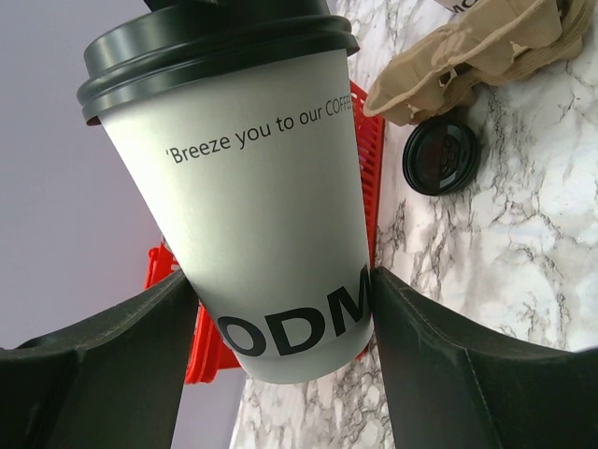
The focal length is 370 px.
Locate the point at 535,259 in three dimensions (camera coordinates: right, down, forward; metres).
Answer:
(0.219, 0.028, 0.338)

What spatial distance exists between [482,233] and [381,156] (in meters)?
0.21

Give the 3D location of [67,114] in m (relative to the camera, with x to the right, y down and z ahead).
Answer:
(-0.372, -0.182, 0.575)

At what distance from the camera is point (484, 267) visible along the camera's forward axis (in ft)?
1.24

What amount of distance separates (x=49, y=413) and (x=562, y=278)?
0.37 m

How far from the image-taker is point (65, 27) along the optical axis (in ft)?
1.86

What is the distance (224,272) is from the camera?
0.11 meters

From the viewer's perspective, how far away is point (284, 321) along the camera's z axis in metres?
0.12

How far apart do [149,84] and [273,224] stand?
1.85 inches

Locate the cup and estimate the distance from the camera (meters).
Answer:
(251, 206), 0.101 meters

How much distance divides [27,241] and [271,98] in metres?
0.62

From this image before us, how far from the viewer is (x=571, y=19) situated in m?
0.30

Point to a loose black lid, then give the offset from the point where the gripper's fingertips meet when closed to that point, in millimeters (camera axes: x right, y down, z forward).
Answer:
(441, 158), offset (172, -102, 283)

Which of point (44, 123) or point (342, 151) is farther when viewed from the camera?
point (44, 123)

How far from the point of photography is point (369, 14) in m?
0.69

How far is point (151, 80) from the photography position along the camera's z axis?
83mm

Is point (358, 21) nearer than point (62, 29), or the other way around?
point (62, 29)

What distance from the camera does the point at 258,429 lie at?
0.66 m
